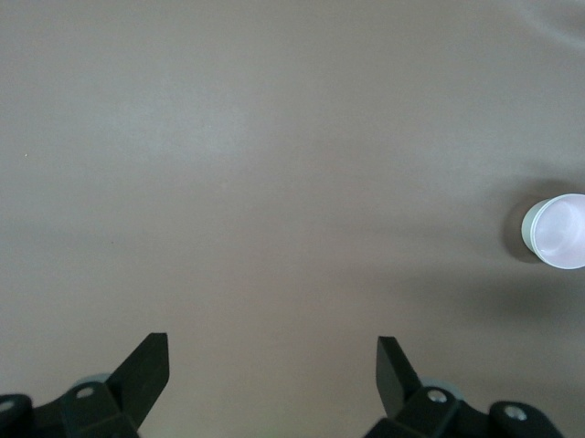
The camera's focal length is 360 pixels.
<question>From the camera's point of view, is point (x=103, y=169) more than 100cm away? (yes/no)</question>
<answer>no</answer>
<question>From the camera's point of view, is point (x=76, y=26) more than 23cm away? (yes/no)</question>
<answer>yes</answer>
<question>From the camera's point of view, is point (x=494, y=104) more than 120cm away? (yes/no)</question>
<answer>no</answer>
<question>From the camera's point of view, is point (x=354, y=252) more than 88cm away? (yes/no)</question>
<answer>no</answer>
